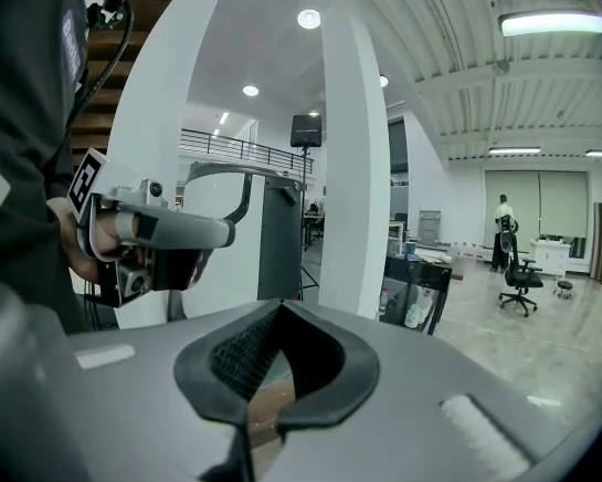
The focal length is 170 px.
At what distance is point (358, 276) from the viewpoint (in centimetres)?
69.2

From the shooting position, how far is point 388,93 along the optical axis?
13.077ft

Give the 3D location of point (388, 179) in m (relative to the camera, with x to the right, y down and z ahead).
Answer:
(0.417, -0.277, 0.713)

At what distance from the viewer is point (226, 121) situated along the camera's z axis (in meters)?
4.911

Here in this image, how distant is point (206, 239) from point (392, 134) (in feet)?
24.804

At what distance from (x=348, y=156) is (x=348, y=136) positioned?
0.305 feet

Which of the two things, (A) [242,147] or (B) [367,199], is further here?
(A) [242,147]

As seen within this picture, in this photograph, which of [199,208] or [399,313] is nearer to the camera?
[199,208]

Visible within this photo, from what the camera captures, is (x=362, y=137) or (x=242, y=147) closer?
(x=362, y=137)

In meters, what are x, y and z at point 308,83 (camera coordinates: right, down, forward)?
(0.383, -5.043, 4.010)

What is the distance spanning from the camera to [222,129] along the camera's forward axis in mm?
4942

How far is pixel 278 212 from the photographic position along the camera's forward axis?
87.3 centimetres

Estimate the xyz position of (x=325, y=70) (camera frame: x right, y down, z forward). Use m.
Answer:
(0.165, -0.941, 0.650)

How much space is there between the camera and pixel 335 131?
691 mm

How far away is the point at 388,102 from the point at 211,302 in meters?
7.129

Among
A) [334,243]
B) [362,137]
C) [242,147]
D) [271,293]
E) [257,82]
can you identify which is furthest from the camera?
[242,147]

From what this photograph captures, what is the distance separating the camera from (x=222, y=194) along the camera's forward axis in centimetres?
69.1

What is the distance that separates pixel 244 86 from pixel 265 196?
5961 millimetres

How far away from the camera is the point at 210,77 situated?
10.547 feet

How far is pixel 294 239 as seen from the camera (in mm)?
981

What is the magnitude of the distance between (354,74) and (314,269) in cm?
232.9

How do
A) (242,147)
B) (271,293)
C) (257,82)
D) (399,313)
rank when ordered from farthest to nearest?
(242,147)
(257,82)
(399,313)
(271,293)

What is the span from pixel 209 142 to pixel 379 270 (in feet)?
21.018
